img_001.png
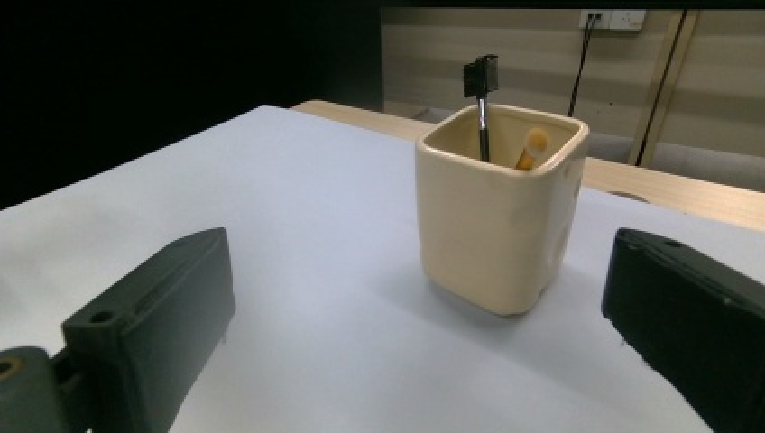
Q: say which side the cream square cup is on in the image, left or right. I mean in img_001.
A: right
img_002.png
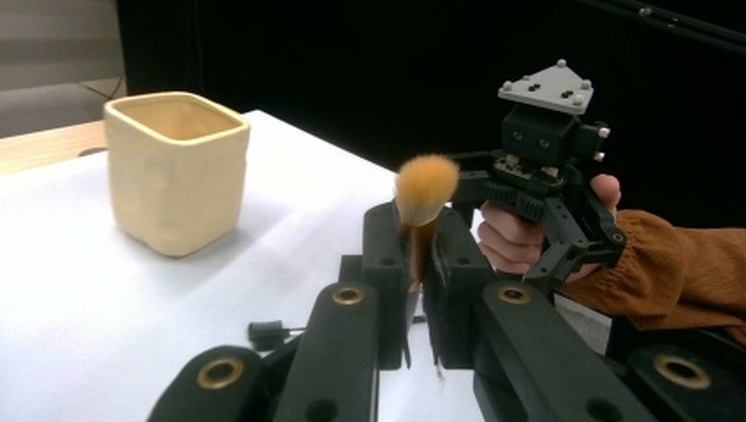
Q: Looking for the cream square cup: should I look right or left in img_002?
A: left
